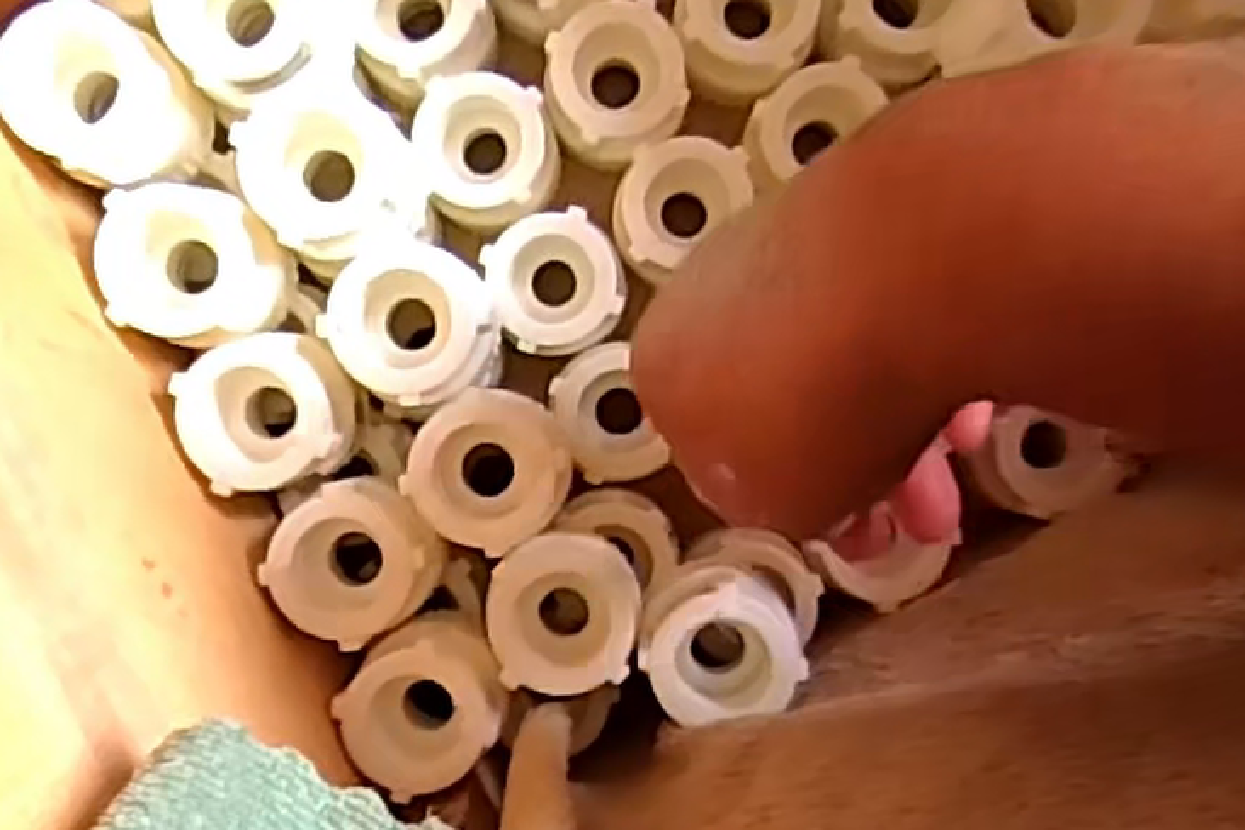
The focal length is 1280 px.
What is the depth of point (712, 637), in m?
0.317
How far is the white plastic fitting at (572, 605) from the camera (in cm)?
31.8
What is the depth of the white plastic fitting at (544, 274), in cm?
36.2
